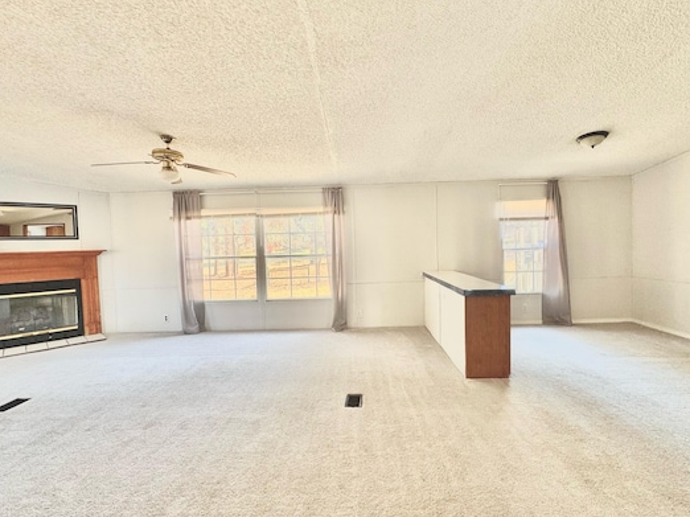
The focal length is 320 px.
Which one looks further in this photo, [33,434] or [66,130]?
[66,130]

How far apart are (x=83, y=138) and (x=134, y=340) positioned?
316 cm

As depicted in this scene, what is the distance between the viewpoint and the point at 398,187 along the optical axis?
210 inches

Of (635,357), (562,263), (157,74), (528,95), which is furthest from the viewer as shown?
(562,263)

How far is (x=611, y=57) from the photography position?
2030 millimetres

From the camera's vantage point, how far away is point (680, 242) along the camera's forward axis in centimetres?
435

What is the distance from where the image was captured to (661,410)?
244 centimetres

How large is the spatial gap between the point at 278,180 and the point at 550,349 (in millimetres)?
4246

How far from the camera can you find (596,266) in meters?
5.27

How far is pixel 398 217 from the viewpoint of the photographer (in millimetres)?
5346

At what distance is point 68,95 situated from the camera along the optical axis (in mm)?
2218

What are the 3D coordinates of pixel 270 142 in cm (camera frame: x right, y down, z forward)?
(-75, -116, 322)

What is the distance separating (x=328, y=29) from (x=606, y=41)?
160cm

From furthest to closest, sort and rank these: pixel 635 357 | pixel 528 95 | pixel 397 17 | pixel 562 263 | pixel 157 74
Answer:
pixel 562 263, pixel 635 357, pixel 528 95, pixel 157 74, pixel 397 17

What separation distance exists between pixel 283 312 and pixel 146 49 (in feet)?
13.8

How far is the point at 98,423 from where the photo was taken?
95.8 inches

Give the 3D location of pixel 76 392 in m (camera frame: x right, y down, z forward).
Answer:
(-2.52, 1.25, 3.02)

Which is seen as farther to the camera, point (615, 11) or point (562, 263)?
point (562, 263)

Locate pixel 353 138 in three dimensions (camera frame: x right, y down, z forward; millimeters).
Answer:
(82, -1180, 3175)

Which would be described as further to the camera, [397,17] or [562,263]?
[562,263]

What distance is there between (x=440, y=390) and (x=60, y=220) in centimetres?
588

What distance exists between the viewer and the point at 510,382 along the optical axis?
302 cm

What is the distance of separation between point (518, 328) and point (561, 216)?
74.6 inches
